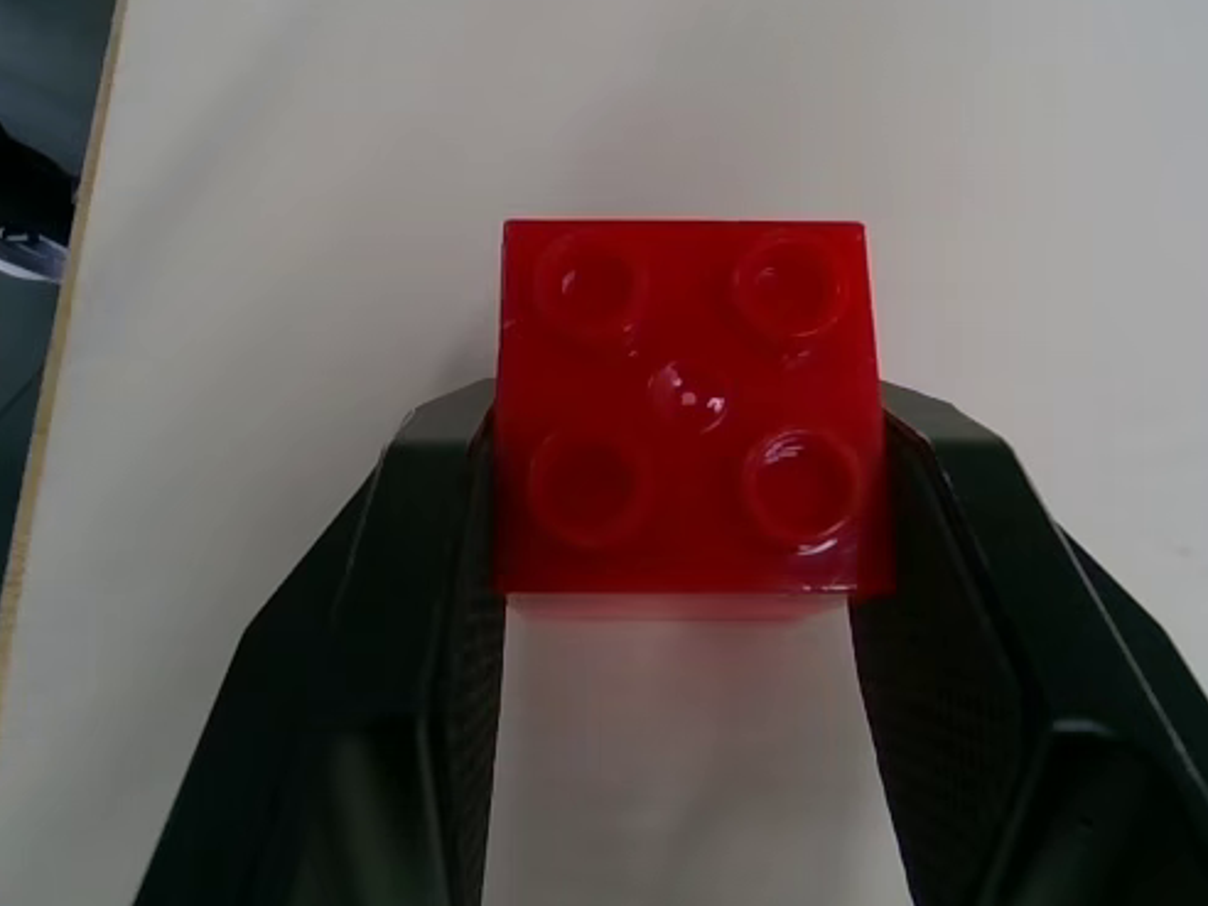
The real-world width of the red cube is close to 0.031 m.
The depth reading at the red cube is 0.078 m.
